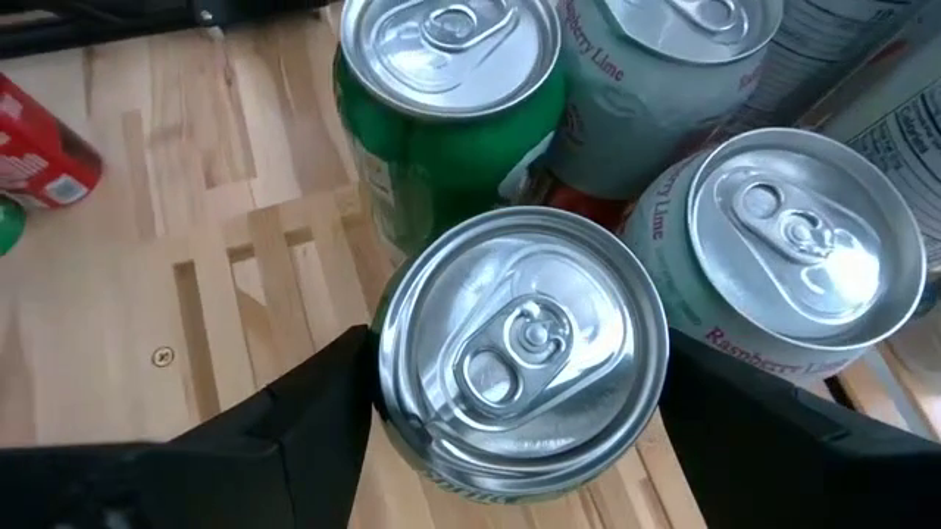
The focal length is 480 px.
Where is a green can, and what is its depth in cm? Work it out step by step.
Position in the image: (513, 346)
Edges: (376, 363), (668, 343)
Size in the image = √((668 - 376)² + (363 - 343)²) = 293 px
Physical size ≈ 5.4 cm
Distance = focal length × physical size / size in the image = 480 × 5.4 / 293 = 8.8 cm
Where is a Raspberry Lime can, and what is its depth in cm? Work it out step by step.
Position in the image: (788, 265)
Edges: (719, 148), (848, 363)
Size in the image = √((848 - 719)² + (363 - 148)²) = 251 px
Physical size ≈ 5.5 cm
Distance = focal length × physical size / size in the image = 480 × 5.5 / 251 = 10.5 cm
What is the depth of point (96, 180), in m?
0.394
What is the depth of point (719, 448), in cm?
8.0
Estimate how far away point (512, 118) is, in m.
0.114
